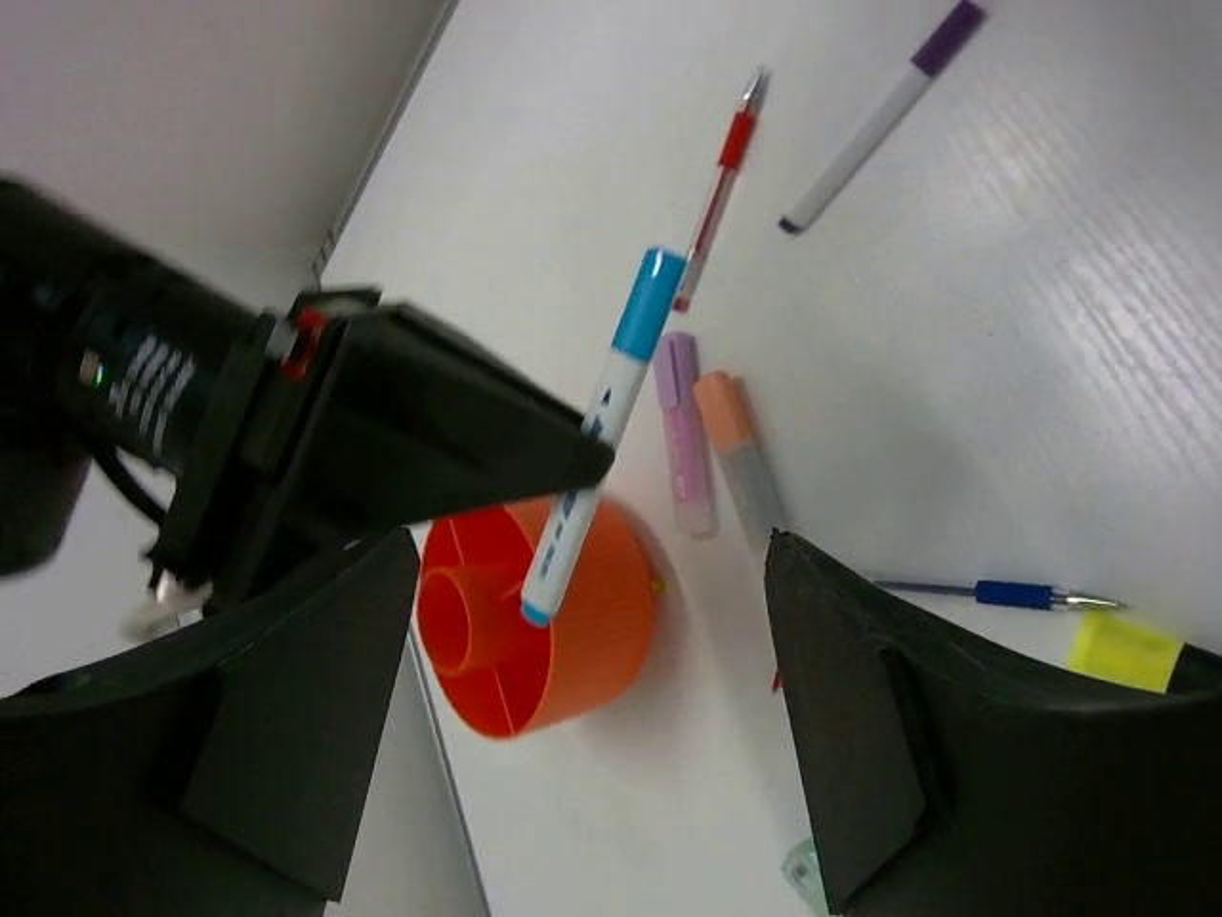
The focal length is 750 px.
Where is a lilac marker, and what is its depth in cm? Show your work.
Position in the image: (682, 430)
Opposite edges: (672, 331), (698, 538)
Size in pixels = sqrt((698 - 672)^2 + (538 - 331)^2) = 209 px
Actual size ≈ 12.2 cm
Depth = focal length * actual size / size in pixels = 750 * 12.2 / 209 = 43.8 cm
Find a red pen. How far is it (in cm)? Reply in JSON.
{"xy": [718, 182], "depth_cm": 41.8}
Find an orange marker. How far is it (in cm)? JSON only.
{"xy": [739, 449], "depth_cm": 40.2}
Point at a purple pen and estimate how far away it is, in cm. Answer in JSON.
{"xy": [877, 117], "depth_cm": 35.2}
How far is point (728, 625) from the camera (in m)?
0.429
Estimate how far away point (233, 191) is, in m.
0.836
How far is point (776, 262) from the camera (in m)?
0.397
